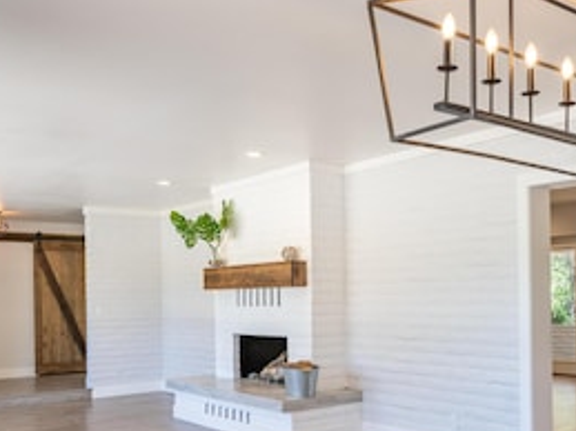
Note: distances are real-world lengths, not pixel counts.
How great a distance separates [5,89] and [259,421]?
3.51 m

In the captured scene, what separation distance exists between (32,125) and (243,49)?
2.24 meters

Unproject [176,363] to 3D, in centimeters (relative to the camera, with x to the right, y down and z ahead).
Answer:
(-155, 210, 996)

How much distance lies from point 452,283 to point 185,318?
16.5 ft

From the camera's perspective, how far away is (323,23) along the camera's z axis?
3431 mm

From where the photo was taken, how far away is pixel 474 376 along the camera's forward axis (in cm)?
554

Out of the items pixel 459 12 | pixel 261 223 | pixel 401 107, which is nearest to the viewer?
pixel 459 12

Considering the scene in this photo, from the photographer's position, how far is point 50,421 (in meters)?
7.86

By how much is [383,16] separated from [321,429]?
395 cm

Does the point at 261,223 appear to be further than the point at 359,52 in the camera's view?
Yes

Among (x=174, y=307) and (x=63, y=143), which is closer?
(x=63, y=143)

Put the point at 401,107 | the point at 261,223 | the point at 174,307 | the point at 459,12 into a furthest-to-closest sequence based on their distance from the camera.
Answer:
the point at 174,307 > the point at 261,223 > the point at 401,107 > the point at 459,12

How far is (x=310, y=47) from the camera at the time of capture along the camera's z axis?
375 centimetres

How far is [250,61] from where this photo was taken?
3946 millimetres

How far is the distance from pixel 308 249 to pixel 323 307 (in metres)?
0.56

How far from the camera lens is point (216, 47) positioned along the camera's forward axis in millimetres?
3744

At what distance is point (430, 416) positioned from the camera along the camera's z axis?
5.87 meters

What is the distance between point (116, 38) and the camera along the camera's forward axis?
3.63m

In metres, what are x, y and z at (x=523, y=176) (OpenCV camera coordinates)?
(1.75, -0.28, 5.26)

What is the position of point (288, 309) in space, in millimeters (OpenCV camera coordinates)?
(7, 934, 6902)

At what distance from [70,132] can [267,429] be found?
2.99 metres

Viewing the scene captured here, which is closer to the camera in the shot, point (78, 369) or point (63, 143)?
point (63, 143)

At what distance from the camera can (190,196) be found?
29.7 ft
